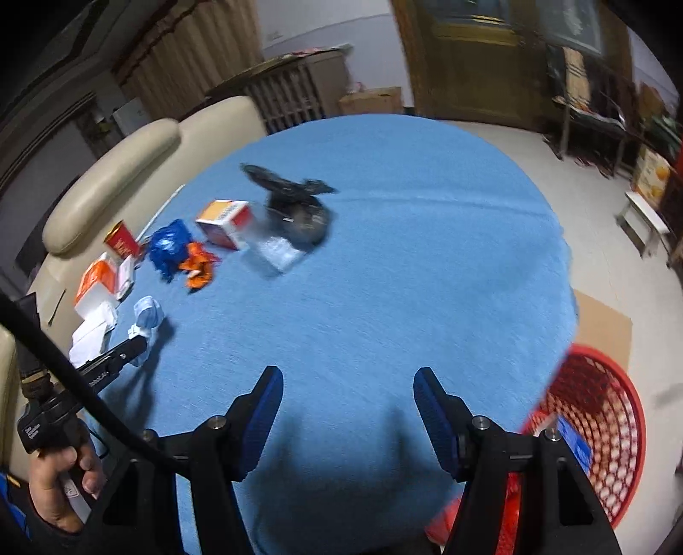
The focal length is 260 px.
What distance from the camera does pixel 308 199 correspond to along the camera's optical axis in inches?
9.96

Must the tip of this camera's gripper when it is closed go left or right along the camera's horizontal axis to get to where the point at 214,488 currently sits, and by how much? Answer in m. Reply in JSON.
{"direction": "left", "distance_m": 0.033}

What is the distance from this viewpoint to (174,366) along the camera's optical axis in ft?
0.774

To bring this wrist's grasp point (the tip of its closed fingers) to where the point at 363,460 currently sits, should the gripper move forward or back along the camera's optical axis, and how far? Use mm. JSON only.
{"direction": "forward", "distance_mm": 21}

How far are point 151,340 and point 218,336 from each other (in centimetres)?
12.7

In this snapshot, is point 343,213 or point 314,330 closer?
point 314,330

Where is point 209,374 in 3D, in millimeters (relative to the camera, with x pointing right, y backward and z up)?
(-128, -219, -69)

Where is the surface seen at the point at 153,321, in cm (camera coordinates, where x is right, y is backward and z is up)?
(-20.7, -22.8, -2.2)

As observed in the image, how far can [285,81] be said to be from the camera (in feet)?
4.792

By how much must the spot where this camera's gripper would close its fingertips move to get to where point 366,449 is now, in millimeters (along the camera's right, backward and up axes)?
(13, -24, -61)

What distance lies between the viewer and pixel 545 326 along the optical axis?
0.163 meters

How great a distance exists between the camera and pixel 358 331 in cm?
20.6

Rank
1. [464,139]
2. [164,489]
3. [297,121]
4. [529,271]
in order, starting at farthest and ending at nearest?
[297,121] > [464,139] > [529,271] > [164,489]

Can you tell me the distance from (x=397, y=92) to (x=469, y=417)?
8.254ft

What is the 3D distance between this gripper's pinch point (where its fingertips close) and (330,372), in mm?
67

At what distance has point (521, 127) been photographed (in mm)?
1618

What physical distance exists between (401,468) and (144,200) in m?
0.824

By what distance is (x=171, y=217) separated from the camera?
0.498 meters

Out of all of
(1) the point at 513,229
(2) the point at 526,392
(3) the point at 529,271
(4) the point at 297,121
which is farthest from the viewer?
(4) the point at 297,121

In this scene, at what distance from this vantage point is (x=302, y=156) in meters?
0.454

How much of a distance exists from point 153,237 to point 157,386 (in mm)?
211

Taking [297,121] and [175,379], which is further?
[297,121]

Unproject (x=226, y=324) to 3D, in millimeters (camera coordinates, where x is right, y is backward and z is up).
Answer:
(-122, -249, -24)

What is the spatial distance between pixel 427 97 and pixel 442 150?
7.366 ft

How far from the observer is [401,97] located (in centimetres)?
181.6

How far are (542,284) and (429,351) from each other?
12.3 cm

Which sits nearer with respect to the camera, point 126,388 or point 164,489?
point 164,489
